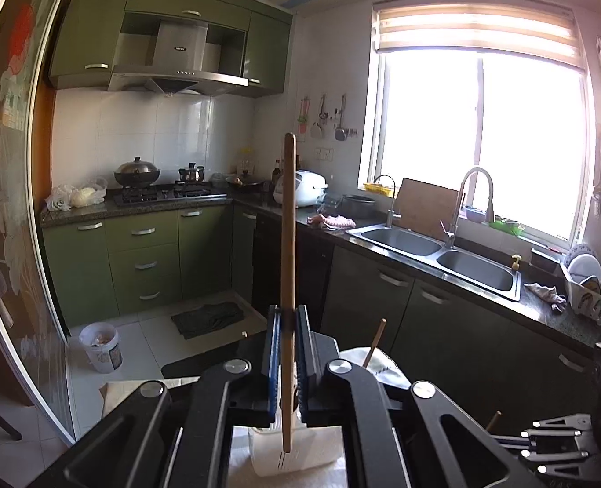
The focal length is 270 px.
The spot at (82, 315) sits 1.23 meters from the camera.
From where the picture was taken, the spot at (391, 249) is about 1.05 meters away.
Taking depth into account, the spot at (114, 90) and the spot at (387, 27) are 1.95 meters apart.
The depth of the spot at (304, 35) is 1.74 meters.
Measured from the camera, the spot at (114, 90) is 1.36 meters away.
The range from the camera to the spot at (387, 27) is 1.33 meters.
